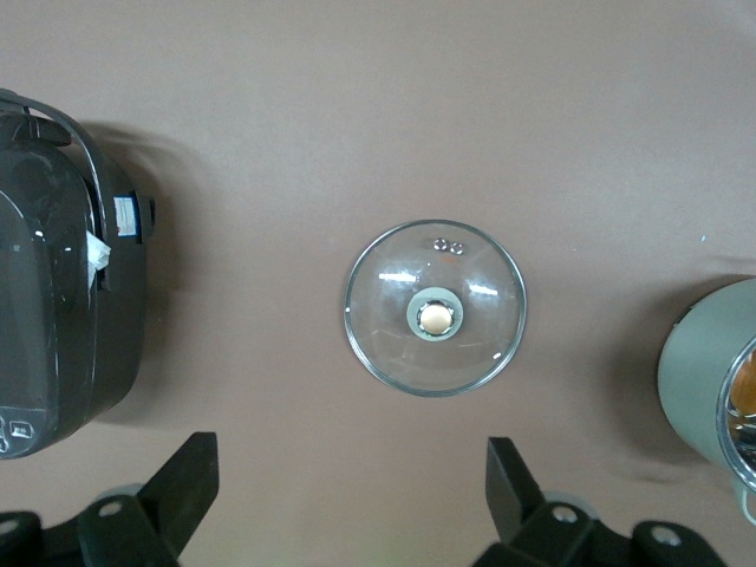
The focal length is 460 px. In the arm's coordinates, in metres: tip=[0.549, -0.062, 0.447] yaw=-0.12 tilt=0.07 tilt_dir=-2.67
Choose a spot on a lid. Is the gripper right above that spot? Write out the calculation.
Lid: at (434, 304)
Spot straight below the gripper: (393, 292)
Gap right in the picture ≈ 0.051 m
Gap up in the picture ≈ -0.009 m
Picture right, in the arm's axes = (cos(yaw), sin(yaw)) = (cos(-0.12), sin(-0.12)) = (0.993, -0.120)
Picture up, in the arm's axes = (-sin(yaw), cos(yaw)) = (0.120, 0.993)
Move = gap right * picture right + gap up * picture up = 0.051 * (0.993, -0.120) + (-0.009) * (0.120, 0.993) = (0.050, -0.015) m
Target = tip + move = (0.549, -0.062) + (0.050, -0.015) = (0.599, -0.077) m
Length of the move = sqrt(0.050^2 + (-0.015)^2) = 0.052 m
Lined up (within 0.02 m)? 0.052 >= 0.02, so no
